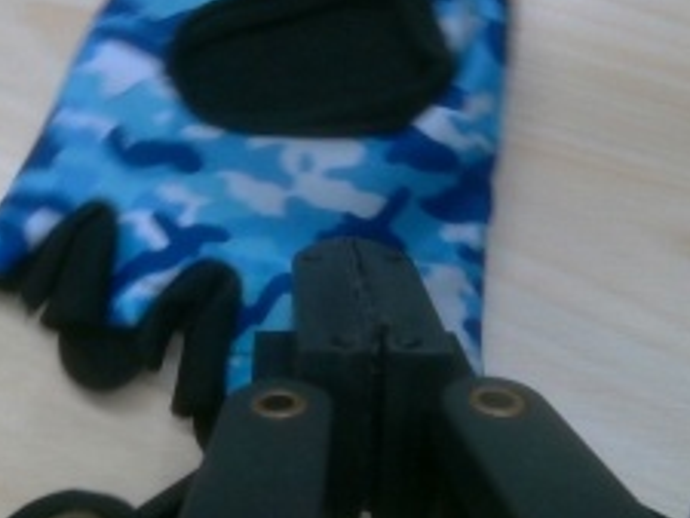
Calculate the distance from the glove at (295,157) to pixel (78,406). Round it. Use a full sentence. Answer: The estimated distance from pixel (78,406) to the glove at (295,157) is 2 inches.
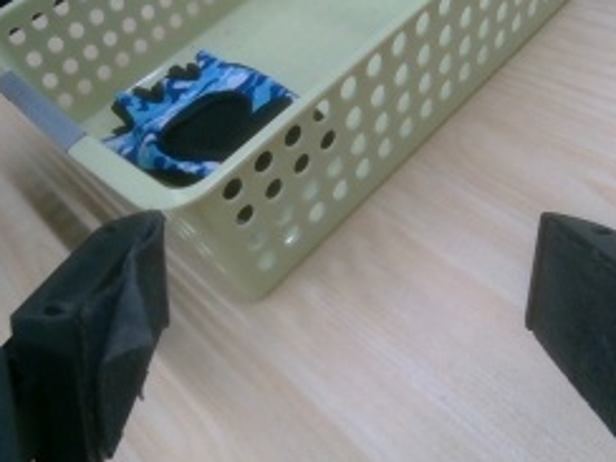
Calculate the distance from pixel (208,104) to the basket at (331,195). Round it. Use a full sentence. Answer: The estimated distance from the basket at (331,195) to pixel (208,104) is 4 inches.
